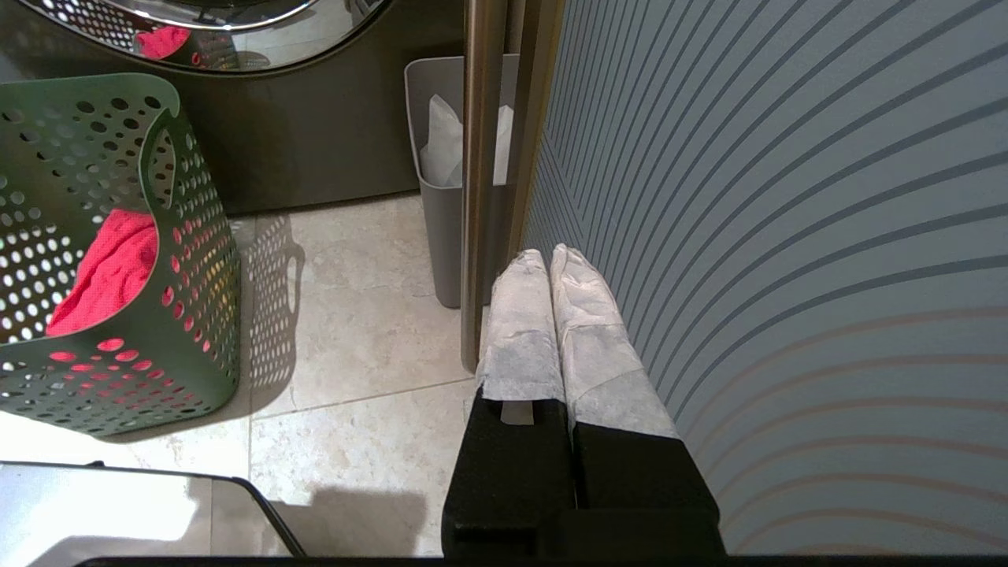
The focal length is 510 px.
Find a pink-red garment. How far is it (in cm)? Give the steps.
Location: (162, 40)
Edge pixels: (140, 48), (188, 37)
Apparent span = sqrt((188 - 140)^2 + (48 - 37)^2) = 49 px
Physical span: about 6.2 cm
Depth = focal length * physical span / apparent span = 510 * 6.2 / 49 = 64.5 cm
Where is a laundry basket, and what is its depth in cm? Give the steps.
Location: (99, 150)
Edge pixels: (119, 74), (119, 431)
Apparent span = 431 - 74 = 357 px
Physical span: about 46.1 cm
Depth = focal length * physical span / apparent span = 510 * 46.1 / 357 = 65.9 cm
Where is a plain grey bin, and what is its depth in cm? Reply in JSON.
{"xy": [435, 73], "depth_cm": 72.6}
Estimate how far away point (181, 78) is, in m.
0.675
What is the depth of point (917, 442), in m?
0.158
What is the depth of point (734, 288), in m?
0.230
